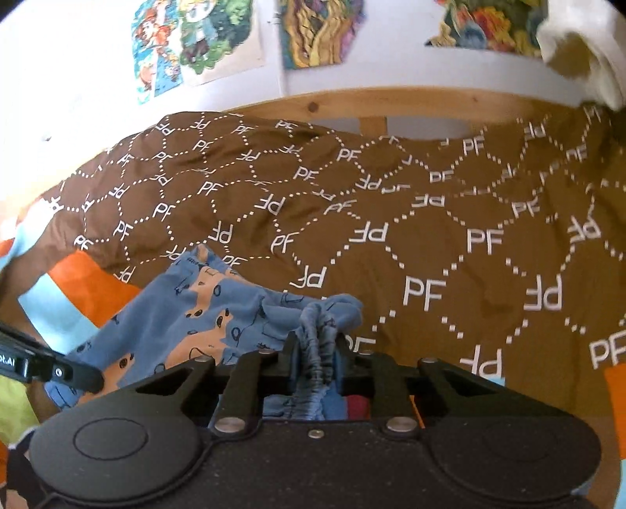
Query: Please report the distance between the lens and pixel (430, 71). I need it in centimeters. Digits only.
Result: 41.0
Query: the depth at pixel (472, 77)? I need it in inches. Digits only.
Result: 15.0
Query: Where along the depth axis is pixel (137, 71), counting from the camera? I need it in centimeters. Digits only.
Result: 64.1
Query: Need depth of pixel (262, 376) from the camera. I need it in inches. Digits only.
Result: 3.3
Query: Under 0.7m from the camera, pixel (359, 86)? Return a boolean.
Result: true
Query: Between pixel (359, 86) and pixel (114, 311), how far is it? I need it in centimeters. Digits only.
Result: 54.6
